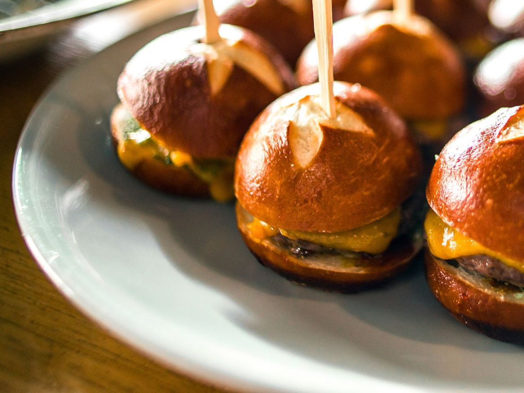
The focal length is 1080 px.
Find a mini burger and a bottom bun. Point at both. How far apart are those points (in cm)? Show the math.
Mini burger: at (330, 189), depth ≈ 30.8 cm
Bottom bun: at (512, 308), depth ≈ 29.6 cm
Offset across the image ≈ 5.9 cm
Depth offset = 30.8 - 29.6 = 1.2 cm
Straight-line distance = √(offset across the image² + depth offset²) = √(5.9² + 1.2²) = 6.0 cm
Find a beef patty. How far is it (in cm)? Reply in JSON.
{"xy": [503, 273], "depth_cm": 29.8}
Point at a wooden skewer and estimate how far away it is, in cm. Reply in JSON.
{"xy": [324, 39], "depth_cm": 30.7}
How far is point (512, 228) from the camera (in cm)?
29.0
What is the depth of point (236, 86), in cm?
34.5
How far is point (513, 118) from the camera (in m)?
0.31
